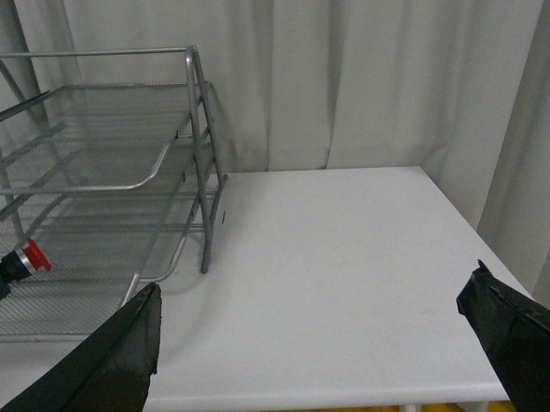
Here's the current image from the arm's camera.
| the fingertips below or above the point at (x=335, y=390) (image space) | above |
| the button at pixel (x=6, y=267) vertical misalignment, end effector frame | down: 16 cm |
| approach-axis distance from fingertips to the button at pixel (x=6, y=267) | 19 cm |
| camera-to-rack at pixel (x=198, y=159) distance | 50 cm |
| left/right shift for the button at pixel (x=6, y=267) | left: 26 cm |
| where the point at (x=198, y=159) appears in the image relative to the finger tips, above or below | above |
